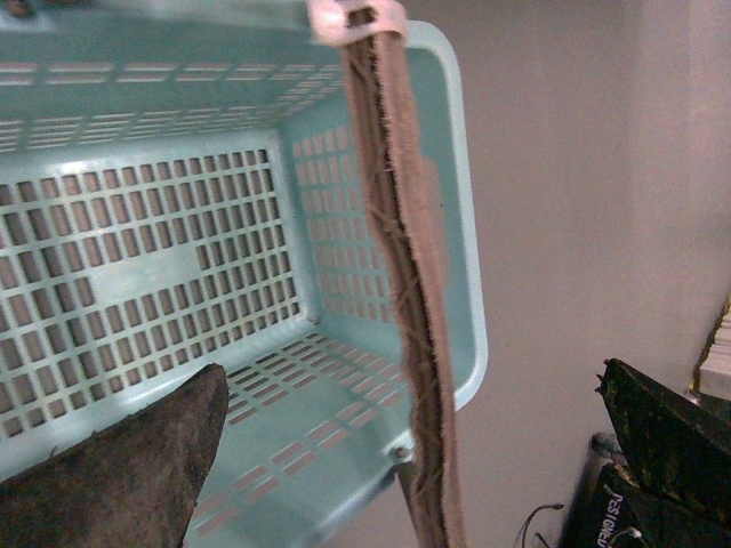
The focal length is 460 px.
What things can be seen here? A slotted plastic basket with a wrapped handle, two dark gripper fingers, a black object with white lettering, and some thin wires.
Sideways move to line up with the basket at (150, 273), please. From here, 18 cm left.
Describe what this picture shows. A tilted view looks down into an empty pale blue-green plastic basket with a brownish-pink handle across it, resting on a plain light surface, with dark gripper fingers at the edges.
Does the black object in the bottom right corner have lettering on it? Yes, white lettering.
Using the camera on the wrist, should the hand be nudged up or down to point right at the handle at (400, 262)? Go up to aim at the handle at (400, 262).
